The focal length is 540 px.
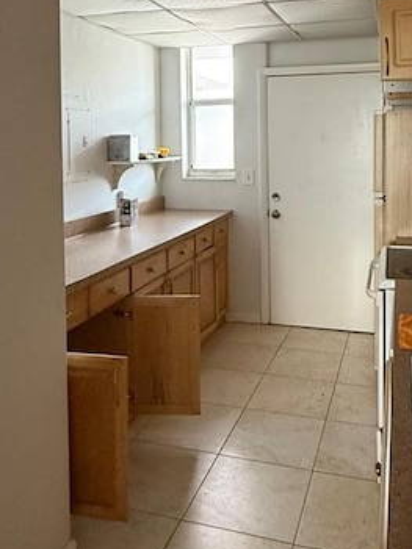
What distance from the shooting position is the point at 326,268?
4336 mm

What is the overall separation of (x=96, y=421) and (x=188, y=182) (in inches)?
101

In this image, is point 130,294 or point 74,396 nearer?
point 74,396

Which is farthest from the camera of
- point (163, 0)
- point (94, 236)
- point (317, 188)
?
point (317, 188)

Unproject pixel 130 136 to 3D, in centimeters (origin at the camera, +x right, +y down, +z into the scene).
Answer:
(-52, -99, 370)

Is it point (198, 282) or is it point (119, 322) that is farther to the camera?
point (198, 282)

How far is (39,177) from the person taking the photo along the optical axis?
6.09ft

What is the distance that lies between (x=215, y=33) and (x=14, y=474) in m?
3.03

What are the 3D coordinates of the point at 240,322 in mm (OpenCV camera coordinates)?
(296, 333, 4614)

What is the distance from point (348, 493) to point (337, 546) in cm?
31

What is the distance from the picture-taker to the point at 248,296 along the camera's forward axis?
458cm

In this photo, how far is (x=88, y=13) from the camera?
10.3 feet

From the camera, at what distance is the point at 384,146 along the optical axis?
123 inches

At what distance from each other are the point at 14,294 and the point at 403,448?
1219 millimetres

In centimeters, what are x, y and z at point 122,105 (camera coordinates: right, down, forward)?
(-62, -128, 390)

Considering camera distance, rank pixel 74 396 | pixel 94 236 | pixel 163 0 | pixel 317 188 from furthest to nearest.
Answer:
1. pixel 317 188
2. pixel 94 236
3. pixel 163 0
4. pixel 74 396

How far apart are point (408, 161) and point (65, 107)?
2104mm

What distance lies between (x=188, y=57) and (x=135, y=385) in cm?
275

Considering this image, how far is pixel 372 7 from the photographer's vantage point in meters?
2.93

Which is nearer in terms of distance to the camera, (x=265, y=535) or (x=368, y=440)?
(x=265, y=535)

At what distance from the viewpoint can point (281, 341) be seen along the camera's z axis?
4241mm

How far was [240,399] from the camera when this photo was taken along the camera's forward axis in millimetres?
3437

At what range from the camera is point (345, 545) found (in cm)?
229
